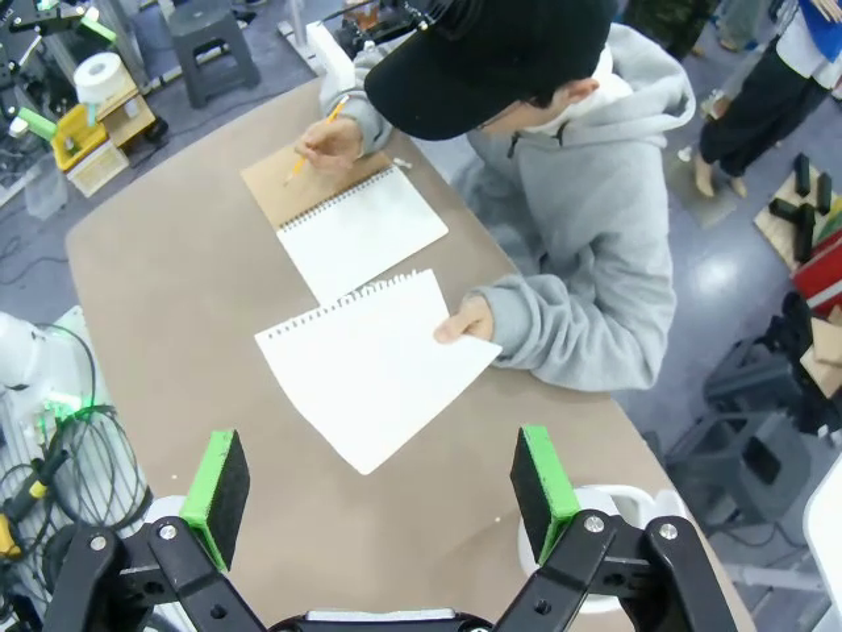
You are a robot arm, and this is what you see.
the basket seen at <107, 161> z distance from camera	164.4 centimeters
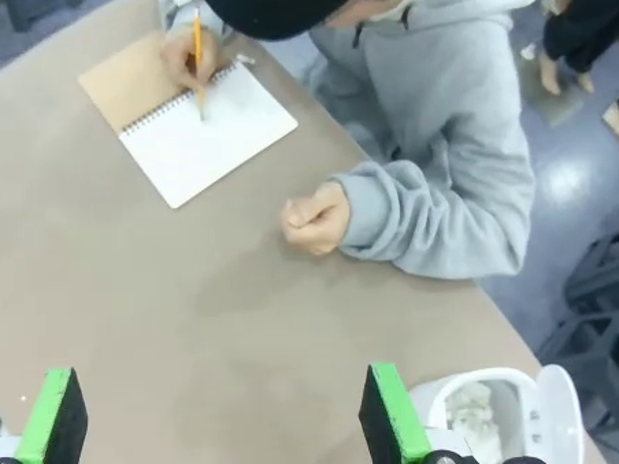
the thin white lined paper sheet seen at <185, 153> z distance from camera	65.5 centimeters
